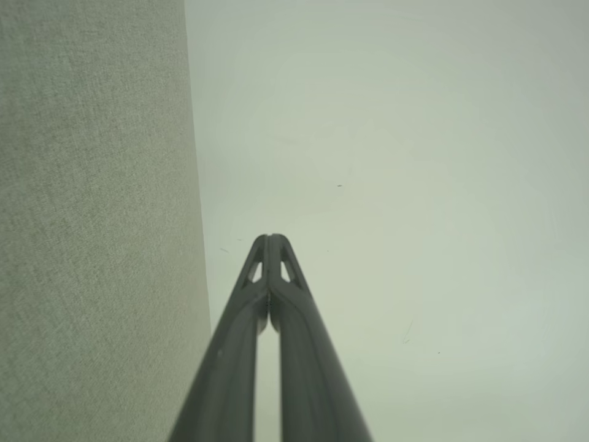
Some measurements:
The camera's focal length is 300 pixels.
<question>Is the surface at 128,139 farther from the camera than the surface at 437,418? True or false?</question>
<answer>False.</answer>
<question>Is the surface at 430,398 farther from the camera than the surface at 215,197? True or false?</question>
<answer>True.</answer>
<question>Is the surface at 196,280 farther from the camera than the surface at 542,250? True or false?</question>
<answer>False.</answer>
